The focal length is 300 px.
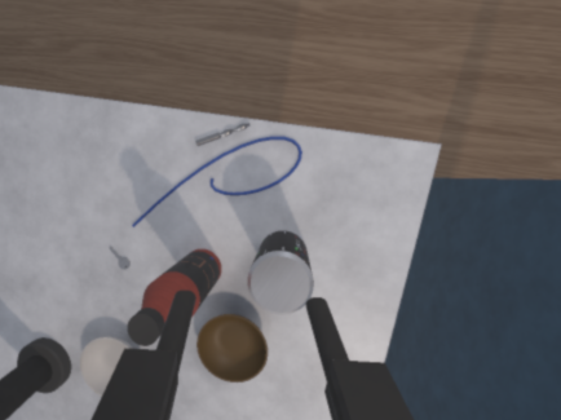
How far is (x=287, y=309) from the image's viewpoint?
11.74 inches

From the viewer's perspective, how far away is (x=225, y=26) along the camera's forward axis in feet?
4.009

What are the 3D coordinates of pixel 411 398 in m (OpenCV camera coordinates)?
(0.419, 0.625, 1.047)

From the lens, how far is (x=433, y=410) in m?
0.920

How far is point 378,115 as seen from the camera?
1.249 m

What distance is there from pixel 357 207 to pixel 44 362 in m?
0.537

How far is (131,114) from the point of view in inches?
15.77

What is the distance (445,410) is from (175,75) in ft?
4.884

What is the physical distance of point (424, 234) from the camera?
1192 millimetres

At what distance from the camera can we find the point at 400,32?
1.215 metres

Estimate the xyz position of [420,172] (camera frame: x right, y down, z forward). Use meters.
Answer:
(0.169, -0.045, 0.401)

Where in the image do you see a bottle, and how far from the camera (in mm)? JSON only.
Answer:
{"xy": [163, 290], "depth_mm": 279}

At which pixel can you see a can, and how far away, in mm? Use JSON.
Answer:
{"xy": [281, 274], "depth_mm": 294}

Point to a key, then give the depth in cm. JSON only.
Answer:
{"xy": [122, 260], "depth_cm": 42.2}

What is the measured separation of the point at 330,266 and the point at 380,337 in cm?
11.8

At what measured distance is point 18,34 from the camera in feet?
4.069

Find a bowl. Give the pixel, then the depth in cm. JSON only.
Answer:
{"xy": [232, 348], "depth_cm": 43.1}
